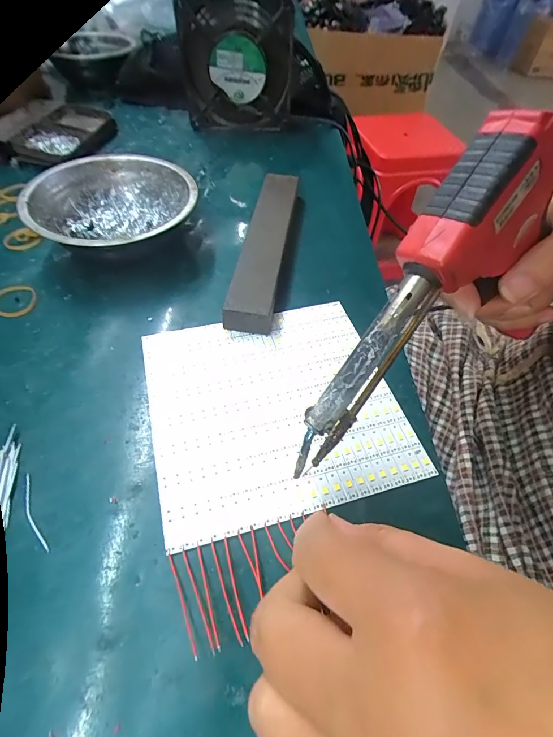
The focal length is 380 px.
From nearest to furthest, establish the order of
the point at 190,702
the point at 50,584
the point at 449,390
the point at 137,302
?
1. the point at 190,702
2. the point at 50,584
3. the point at 137,302
4. the point at 449,390

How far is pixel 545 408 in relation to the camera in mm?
255

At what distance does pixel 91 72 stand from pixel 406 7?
4.200 ft

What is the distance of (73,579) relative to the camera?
168 mm

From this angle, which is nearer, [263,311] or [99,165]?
[263,311]

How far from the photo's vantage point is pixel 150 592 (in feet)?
0.544

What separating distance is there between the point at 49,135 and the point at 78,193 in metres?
0.152

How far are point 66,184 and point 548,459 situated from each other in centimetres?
40.5

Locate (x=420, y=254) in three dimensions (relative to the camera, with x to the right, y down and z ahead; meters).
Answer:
(0.063, -0.050, 0.166)

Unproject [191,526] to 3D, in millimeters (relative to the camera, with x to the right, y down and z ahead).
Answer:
(-41, 76, 182)

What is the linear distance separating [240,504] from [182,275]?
0.184m

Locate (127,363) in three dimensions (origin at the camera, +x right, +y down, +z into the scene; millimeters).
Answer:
(-95, -3, 242)

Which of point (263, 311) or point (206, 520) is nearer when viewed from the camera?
point (206, 520)

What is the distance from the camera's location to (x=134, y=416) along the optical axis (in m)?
0.219

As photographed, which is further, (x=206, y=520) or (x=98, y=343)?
(x=98, y=343)

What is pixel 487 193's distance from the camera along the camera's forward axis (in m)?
0.158

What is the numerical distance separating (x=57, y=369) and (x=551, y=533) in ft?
1.038

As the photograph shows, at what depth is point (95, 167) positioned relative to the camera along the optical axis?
320mm

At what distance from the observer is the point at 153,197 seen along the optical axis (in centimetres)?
33.8

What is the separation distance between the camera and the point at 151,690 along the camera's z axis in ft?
0.480

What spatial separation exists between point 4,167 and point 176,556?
16.76 inches

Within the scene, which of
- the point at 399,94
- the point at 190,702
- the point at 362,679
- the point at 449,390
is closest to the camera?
the point at 362,679

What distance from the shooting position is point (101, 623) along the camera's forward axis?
0.520 feet
